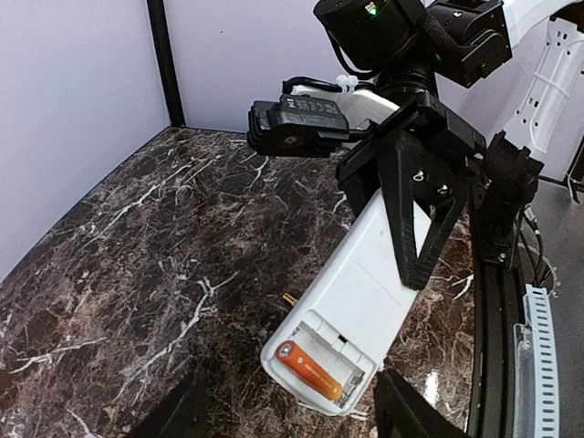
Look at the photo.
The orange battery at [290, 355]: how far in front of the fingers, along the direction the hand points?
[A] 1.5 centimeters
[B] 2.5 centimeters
[B]
